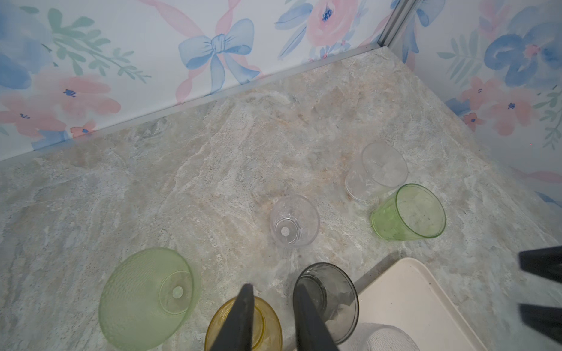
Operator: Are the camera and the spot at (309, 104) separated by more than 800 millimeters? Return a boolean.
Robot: false
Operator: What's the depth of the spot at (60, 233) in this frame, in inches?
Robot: 10.6 inches
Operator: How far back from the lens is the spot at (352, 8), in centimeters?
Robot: 47.8 centimeters
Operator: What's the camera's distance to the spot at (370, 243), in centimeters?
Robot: 33.6 centimeters
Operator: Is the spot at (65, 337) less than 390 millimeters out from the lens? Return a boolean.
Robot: true
